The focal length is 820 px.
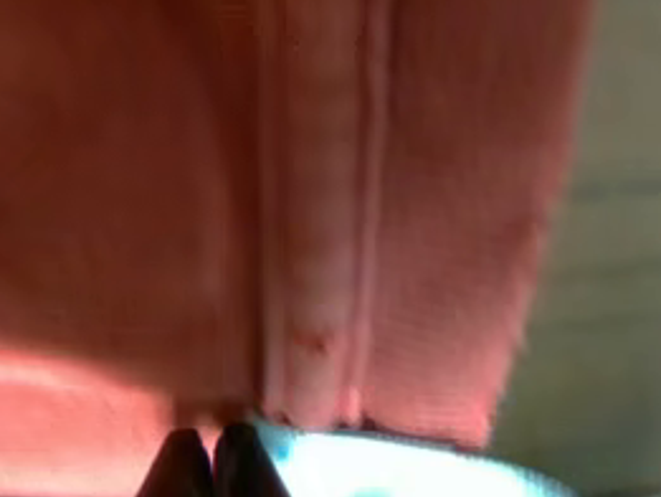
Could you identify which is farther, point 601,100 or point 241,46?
point 601,100

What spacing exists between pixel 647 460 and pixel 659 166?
0.346 feet

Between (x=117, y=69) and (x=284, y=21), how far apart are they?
24 mm

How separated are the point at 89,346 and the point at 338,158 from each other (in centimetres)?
4.6

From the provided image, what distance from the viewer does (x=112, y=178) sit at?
114 mm

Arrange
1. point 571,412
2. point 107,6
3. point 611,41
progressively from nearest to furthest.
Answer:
1. point 107,6
2. point 611,41
3. point 571,412

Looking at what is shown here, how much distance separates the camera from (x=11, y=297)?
0.376 ft

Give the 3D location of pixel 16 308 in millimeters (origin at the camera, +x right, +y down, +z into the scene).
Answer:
(-46, 9, 115)

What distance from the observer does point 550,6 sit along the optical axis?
0.120 m

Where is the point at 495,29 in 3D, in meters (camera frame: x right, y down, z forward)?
(0.023, -0.031, 0.118)

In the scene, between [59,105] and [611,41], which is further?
[611,41]

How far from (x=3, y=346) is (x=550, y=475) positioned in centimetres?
16.2

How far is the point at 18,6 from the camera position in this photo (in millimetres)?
102

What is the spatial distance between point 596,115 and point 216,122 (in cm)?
6.8

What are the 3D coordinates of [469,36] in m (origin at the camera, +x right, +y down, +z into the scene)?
(0.019, -0.030, 0.117)

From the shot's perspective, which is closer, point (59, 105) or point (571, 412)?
point (59, 105)

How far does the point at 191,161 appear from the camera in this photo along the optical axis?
115 mm

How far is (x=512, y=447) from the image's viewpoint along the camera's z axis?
21.9 cm

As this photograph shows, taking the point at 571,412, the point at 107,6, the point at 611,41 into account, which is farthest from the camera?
the point at 571,412

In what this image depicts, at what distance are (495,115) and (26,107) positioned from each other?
0.222 feet

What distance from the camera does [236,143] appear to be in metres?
0.115

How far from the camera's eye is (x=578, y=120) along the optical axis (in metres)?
0.145

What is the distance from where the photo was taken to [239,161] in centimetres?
11.6
